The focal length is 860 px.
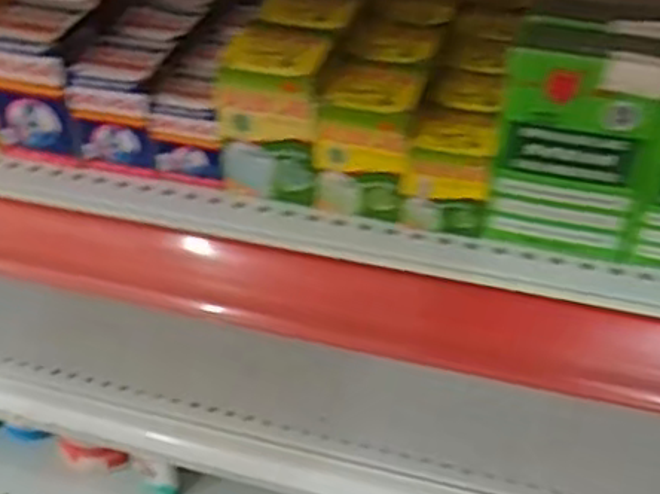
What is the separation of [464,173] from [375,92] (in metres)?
0.052

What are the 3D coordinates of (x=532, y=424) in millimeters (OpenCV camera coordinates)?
(128, 113, 551)

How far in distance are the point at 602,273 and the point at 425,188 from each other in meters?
0.086

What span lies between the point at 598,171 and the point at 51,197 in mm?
269

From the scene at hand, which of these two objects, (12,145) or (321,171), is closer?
(321,171)

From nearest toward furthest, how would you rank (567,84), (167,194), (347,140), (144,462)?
(567,84)
(347,140)
(167,194)
(144,462)

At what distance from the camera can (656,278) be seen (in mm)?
383

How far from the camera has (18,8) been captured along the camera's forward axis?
43.0 centimetres

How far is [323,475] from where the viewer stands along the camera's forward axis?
0.612m

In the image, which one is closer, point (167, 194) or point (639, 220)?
point (639, 220)

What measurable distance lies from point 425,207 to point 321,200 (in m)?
0.050

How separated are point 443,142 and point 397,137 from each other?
0.065 ft

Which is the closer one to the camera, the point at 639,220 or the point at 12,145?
the point at 639,220

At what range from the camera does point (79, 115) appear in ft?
1.378

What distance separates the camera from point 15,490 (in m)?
0.685

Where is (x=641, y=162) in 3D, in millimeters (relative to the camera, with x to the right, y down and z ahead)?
(125, -34, 355)

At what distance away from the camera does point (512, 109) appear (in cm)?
35.5

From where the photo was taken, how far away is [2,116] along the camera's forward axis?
17.03 inches

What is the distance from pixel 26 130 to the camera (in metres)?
0.434

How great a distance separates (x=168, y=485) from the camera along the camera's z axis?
2.139ft

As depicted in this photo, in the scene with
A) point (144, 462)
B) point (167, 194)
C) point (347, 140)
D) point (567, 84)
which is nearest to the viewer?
point (567, 84)

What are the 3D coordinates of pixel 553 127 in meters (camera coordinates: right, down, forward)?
(0.090, -0.048, 0.355)

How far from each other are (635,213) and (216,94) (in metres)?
0.191
